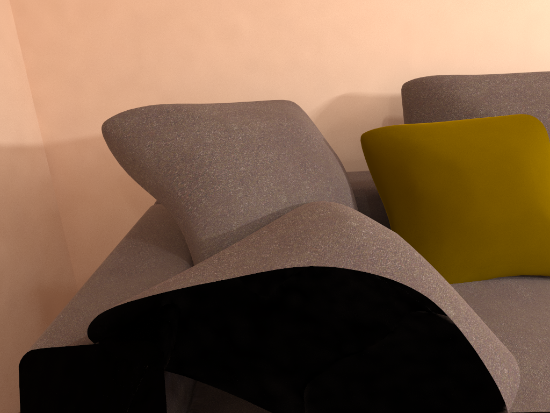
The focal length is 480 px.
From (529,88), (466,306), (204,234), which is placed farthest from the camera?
(529,88)

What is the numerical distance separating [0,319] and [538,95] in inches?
78.3

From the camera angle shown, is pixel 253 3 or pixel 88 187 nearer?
pixel 253 3

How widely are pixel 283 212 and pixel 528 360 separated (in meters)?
0.63

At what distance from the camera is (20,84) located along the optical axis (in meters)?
1.91

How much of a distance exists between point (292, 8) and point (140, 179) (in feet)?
3.36

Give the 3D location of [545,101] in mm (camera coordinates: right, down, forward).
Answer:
(850, -330, 1495)

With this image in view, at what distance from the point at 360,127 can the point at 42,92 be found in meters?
1.33

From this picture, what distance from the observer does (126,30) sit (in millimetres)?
1889

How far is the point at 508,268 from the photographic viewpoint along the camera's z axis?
1328 millimetres

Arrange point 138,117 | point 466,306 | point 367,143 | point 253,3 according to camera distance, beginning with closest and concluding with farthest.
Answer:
point 466,306
point 138,117
point 367,143
point 253,3

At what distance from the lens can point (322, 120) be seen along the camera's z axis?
198 cm

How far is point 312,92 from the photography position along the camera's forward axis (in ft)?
6.36

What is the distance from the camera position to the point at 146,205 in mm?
2136

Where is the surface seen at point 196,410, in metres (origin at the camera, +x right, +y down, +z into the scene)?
(-0.16, 0.42, 0.98)

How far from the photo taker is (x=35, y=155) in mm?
1996

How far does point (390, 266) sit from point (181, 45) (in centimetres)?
139

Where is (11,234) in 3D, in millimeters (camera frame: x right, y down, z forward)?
(-998, 107, 1801)

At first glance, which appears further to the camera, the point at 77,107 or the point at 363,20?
the point at 77,107

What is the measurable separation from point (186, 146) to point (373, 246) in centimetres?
53

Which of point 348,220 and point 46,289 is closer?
point 348,220

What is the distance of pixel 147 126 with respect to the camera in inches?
46.9

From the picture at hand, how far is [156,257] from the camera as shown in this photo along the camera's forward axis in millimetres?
1199
